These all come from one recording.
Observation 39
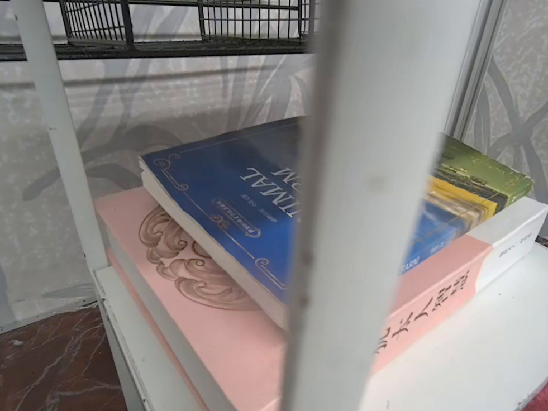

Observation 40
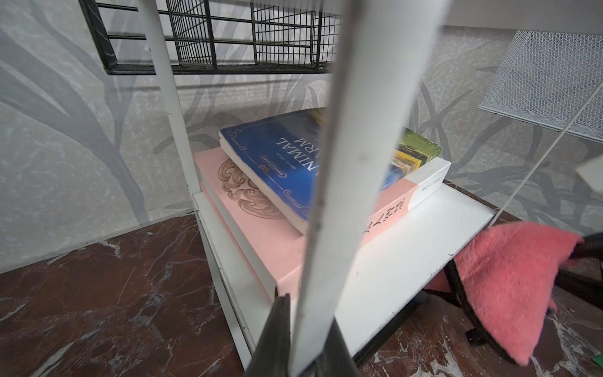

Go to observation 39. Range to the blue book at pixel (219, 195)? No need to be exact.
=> 21 cm
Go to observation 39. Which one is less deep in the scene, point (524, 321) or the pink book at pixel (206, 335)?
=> the pink book at pixel (206, 335)
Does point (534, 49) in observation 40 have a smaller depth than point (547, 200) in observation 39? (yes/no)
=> yes
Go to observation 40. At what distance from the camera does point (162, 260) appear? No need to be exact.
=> 36 cm
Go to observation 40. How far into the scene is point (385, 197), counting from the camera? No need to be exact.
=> 20 cm
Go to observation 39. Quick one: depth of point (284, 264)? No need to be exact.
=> 16 cm
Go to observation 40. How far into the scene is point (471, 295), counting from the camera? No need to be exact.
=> 23 cm
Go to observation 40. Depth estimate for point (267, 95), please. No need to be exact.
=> 47 cm
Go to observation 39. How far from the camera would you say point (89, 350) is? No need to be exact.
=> 39 cm
